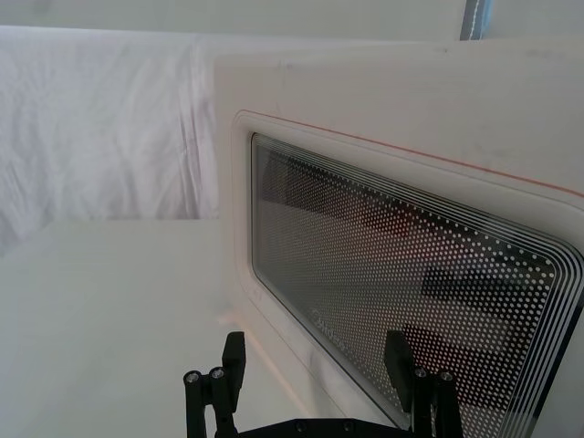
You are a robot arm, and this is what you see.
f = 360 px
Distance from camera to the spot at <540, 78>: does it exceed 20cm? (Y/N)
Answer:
N.
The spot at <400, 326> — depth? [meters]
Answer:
0.183m.
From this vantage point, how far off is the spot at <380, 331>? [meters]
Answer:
0.194m.
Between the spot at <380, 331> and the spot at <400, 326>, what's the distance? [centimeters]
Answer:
1.4cm.
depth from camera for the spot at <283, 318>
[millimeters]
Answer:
289mm.
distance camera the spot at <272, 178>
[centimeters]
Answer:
26.0cm.
